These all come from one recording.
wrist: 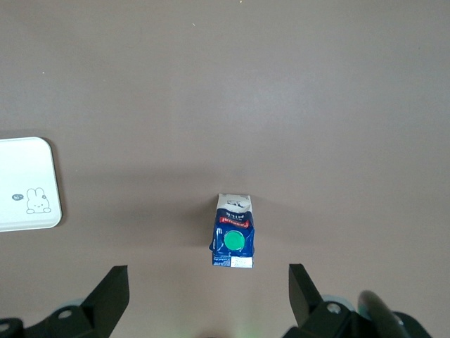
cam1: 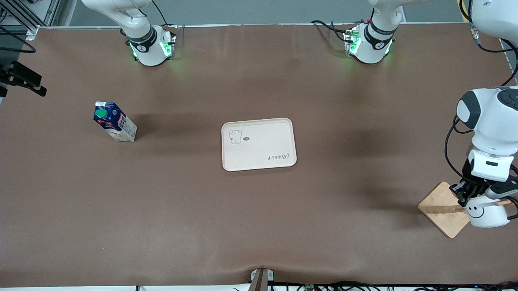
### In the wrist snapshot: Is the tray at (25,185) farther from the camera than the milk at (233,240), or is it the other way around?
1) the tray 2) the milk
1) the tray

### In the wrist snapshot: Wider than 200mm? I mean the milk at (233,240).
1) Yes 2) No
2) No

